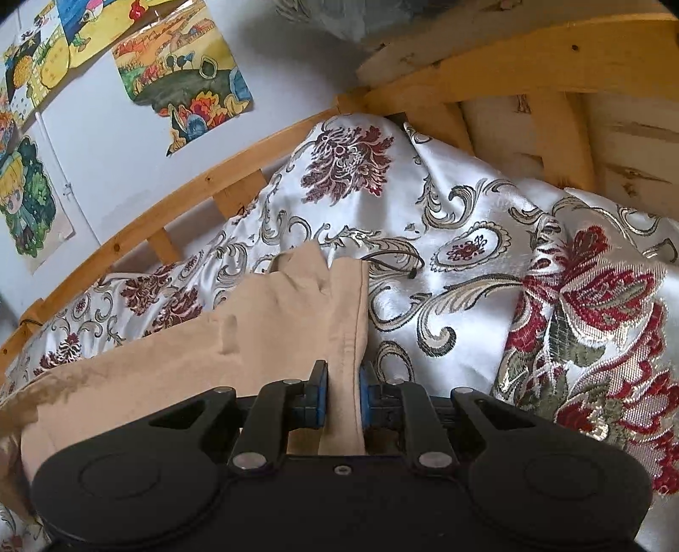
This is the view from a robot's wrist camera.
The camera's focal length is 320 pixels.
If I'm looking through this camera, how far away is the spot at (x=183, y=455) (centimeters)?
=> 5.3
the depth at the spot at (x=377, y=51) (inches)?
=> 17.1
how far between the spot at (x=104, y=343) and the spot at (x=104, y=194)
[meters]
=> 0.380
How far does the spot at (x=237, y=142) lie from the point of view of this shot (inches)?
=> 25.0
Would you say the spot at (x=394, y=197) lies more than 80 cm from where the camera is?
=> No.
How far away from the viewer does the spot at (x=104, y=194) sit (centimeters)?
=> 60.3
